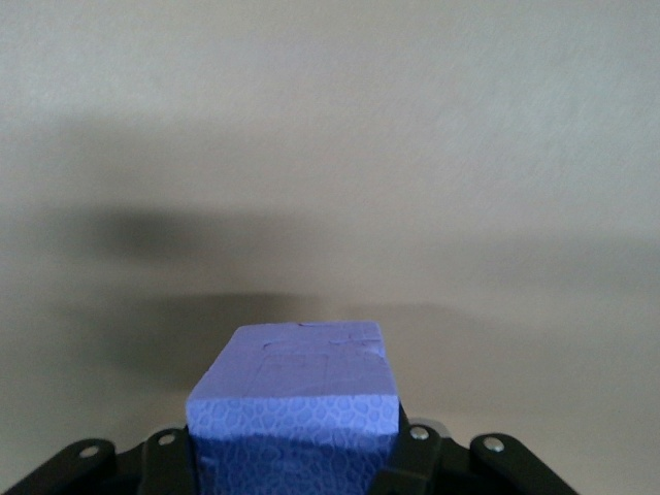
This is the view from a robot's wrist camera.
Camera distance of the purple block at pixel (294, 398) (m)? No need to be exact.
Approx. 0.11 meters.
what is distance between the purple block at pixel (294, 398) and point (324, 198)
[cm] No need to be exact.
Approx. 15 centimeters.
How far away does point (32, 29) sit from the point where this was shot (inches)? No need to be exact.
Approx. 9 inches.
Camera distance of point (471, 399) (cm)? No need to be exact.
Approx. 26 centimeters.
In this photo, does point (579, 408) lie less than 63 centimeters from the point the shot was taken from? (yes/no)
Yes.
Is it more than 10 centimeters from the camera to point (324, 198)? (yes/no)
Yes.
